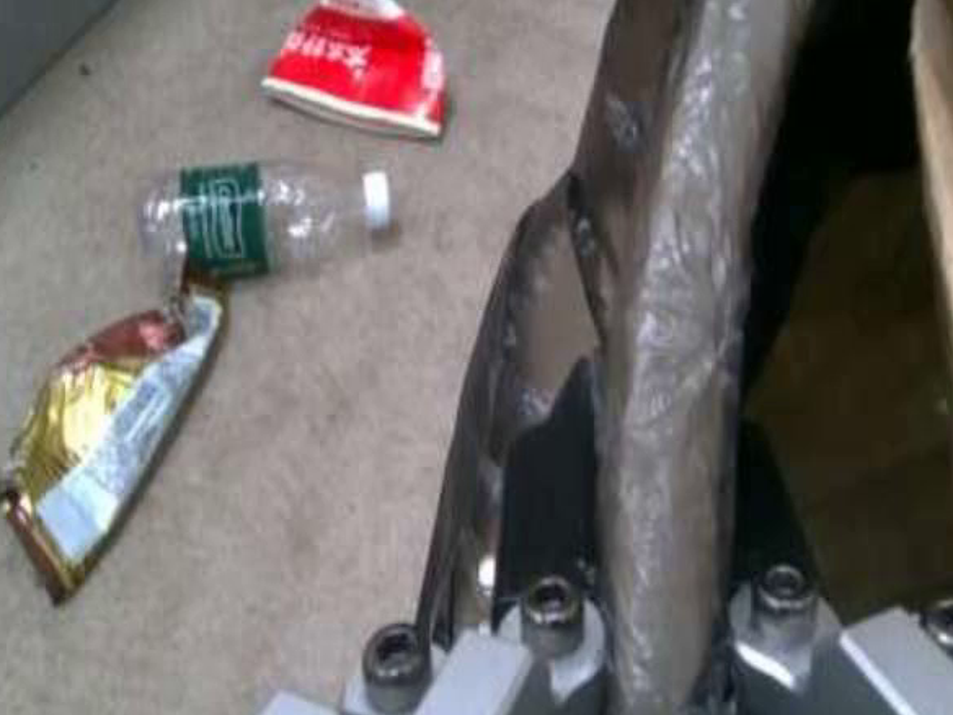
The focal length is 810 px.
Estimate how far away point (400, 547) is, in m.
0.494
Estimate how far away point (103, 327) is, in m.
0.574
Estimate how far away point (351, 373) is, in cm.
56.6
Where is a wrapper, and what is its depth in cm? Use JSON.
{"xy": [106, 410], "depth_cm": 49.2}
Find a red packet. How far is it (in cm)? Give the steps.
Pixel: (361, 62)
Endpoints: (288, 36), (444, 76)
Span in pixels = √((444 - 288)² + (76 - 36)²) = 161 px
Real span ≈ 15.7 cm
Depth = focal length × real span / span in pixels = 810 × 15.7 / 161 = 79.0 cm
